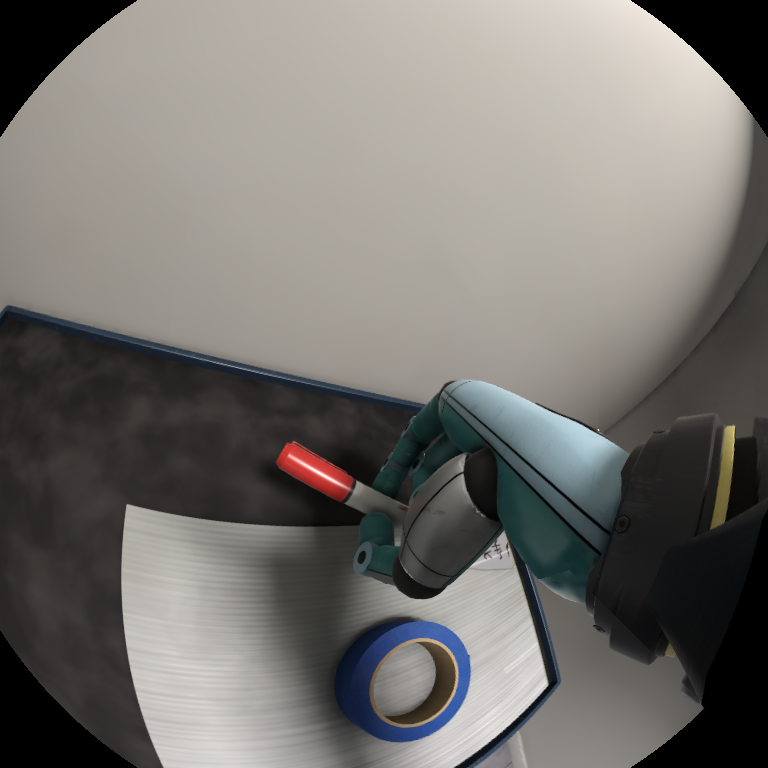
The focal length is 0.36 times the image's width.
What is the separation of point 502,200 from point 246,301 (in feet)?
0.749

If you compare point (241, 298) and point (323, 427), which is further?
point (323, 427)

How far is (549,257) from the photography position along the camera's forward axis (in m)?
0.225

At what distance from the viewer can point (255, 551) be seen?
0.514 ft

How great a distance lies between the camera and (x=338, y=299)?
0.225 metres

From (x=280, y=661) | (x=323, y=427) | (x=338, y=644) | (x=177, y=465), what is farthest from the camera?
(x=323, y=427)

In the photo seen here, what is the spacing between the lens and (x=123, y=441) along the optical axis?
0.469ft

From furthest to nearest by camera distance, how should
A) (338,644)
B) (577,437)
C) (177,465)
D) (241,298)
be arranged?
(241,298), (177,465), (338,644), (577,437)

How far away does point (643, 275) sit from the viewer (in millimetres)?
258

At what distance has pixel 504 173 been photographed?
15.6cm

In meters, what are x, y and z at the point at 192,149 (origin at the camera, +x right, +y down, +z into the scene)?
(-0.124, -0.151, 0.099)

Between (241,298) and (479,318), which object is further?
(479,318)

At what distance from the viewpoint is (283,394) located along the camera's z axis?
0.885ft

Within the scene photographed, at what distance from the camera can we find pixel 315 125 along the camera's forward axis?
0.374ft

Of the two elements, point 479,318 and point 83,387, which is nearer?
point 83,387

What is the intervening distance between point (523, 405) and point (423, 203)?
0.543 ft

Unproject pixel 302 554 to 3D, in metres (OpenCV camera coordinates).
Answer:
(-0.062, 0.129, 0.174)

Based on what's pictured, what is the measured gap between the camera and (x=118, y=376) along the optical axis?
166mm

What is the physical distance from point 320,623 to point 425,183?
326 millimetres

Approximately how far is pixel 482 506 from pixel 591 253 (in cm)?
31.3

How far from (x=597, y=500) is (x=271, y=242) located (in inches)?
8.79

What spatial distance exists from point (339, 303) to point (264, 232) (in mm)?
89

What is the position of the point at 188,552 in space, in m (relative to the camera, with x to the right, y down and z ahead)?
(-0.132, 0.114, 0.128)
